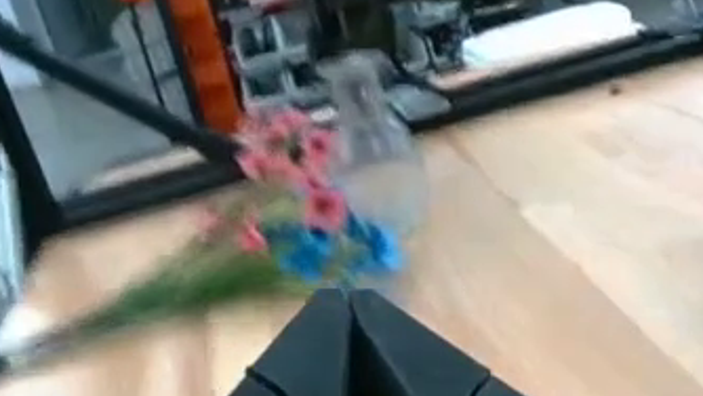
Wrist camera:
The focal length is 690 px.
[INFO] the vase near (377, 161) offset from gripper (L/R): right: 7 centimeters
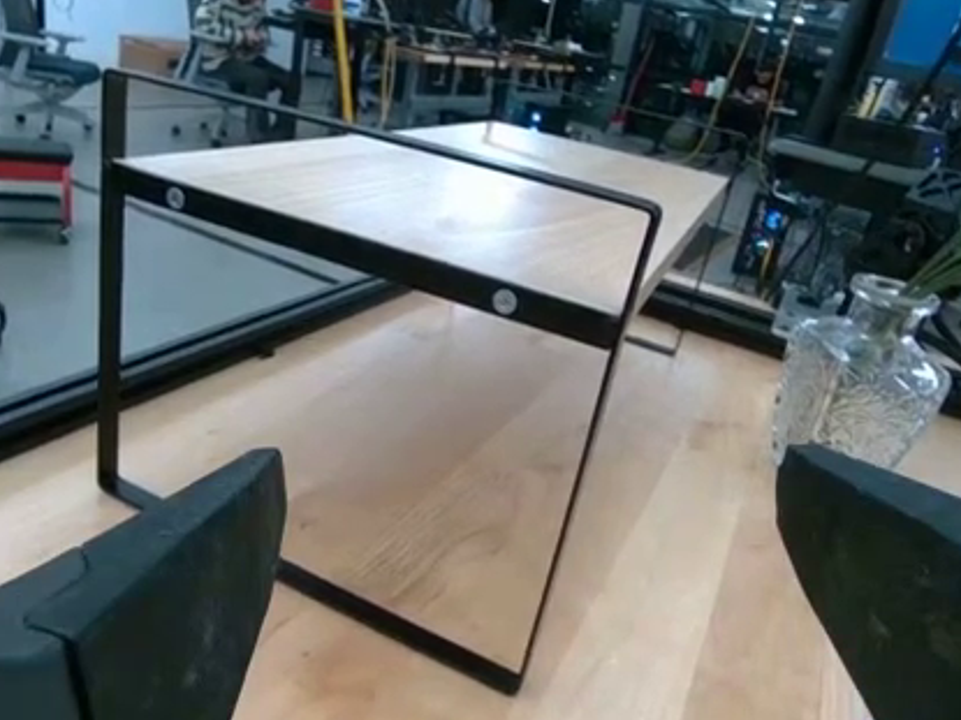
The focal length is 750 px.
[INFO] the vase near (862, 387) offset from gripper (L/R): right: 21 centimeters
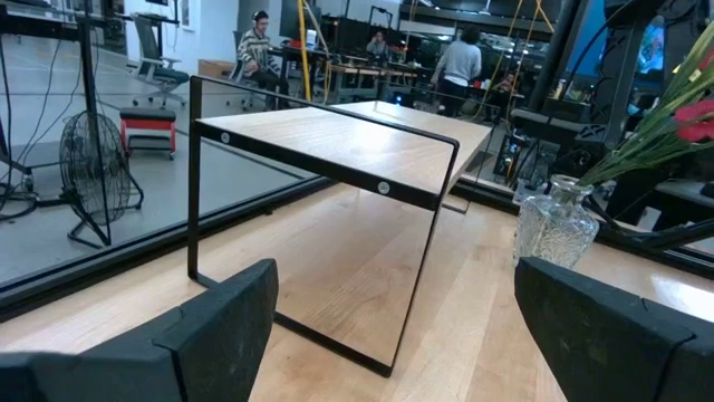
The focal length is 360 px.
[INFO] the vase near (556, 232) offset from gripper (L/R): right: 20 centimeters
